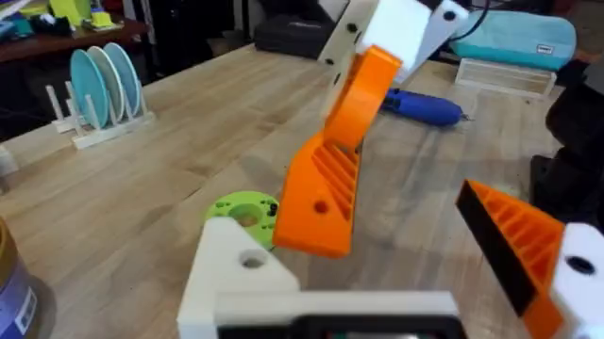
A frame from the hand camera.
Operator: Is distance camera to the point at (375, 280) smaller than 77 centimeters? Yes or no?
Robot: Yes.
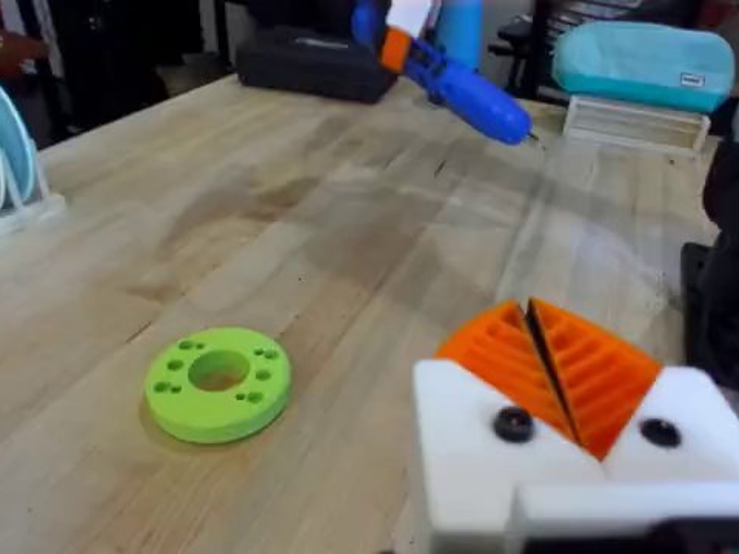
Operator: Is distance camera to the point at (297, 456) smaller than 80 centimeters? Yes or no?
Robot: Yes.
